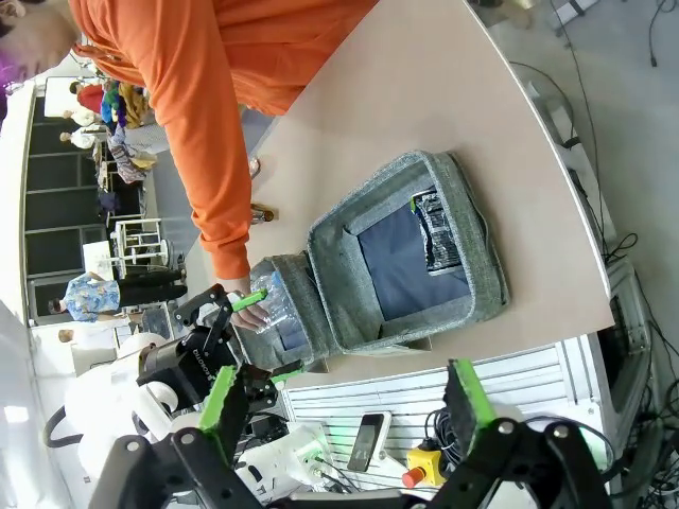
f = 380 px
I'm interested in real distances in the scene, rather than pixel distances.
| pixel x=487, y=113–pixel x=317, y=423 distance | 1012 mm |
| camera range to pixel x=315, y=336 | 696 mm |
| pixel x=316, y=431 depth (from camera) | 1111 mm |
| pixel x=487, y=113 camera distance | 451 mm |
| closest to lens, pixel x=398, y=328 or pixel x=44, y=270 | pixel x=398, y=328 |
